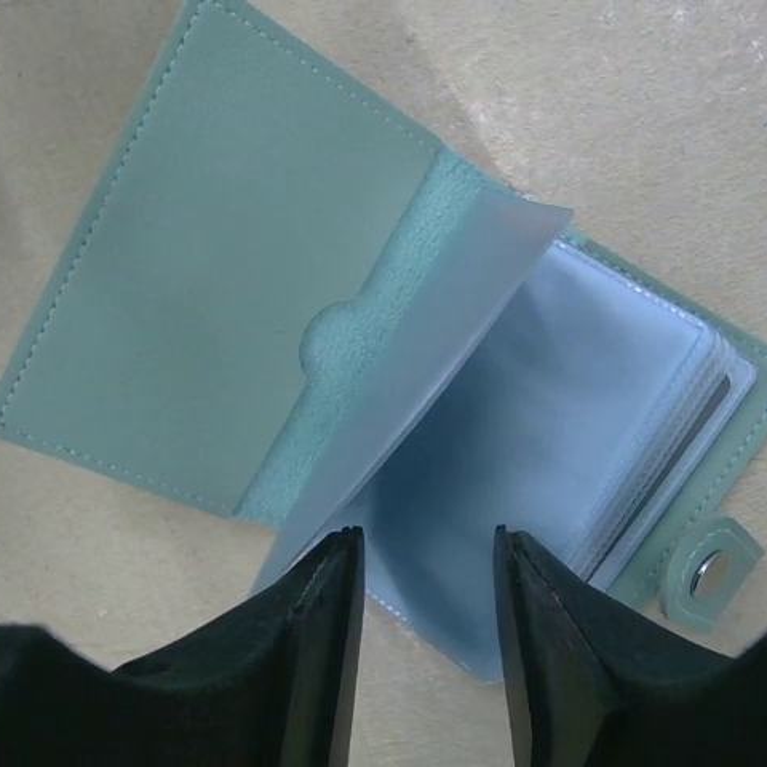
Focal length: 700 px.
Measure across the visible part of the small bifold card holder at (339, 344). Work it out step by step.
True span ≈ 16.6 cm
Edges: (90, 202), (740, 580)
Apparent span = √((740 - 90)² + (580 - 202)²) = 752 px
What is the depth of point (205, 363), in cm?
16.1
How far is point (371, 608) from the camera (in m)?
0.18
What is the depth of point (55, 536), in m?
0.21
